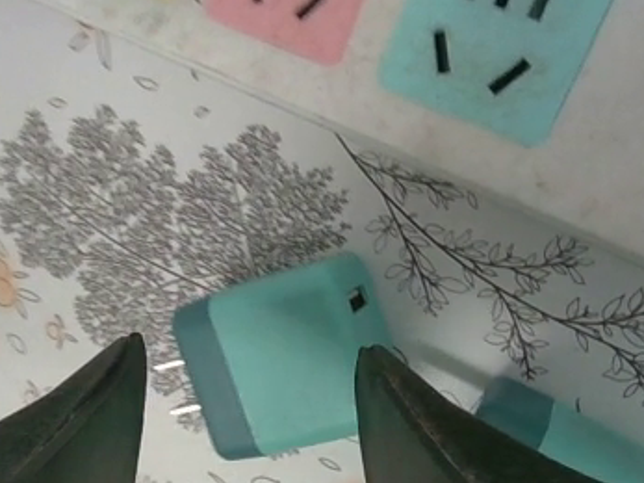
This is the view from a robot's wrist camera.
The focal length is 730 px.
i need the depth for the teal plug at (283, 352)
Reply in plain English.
The teal plug at (283, 352) is at a depth of 166mm.
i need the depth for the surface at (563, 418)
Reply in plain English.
The surface at (563, 418) is at a depth of 159mm.
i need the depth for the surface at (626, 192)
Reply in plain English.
The surface at (626, 192) is at a depth of 131mm.
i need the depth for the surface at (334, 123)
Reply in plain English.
The surface at (334, 123) is at a depth of 149mm.
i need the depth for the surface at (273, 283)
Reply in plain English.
The surface at (273, 283) is at a depth of 171mm.
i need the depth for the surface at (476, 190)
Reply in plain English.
The surface at (476, 190) is at a depth of 141mm.
